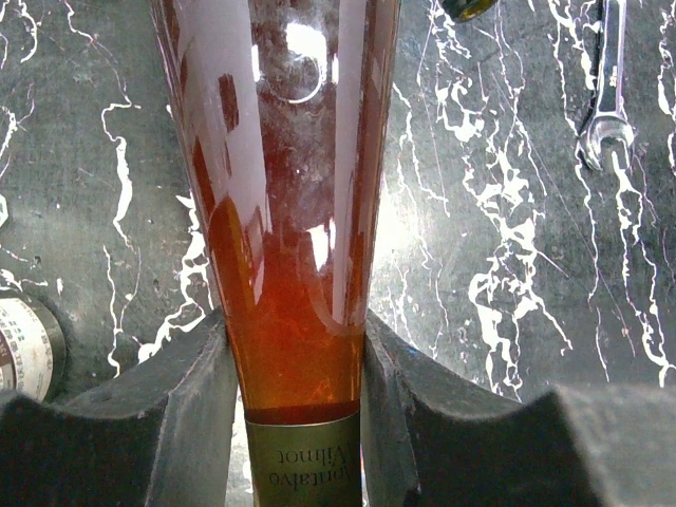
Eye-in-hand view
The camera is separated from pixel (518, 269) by 32.6 centimetres.
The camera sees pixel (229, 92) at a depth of 8.9 centimetres.
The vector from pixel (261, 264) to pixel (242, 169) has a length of 2.0 centimetres.
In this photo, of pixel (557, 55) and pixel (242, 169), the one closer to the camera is pixel (242, 169).
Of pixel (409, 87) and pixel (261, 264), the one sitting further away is pixel (409, 87).
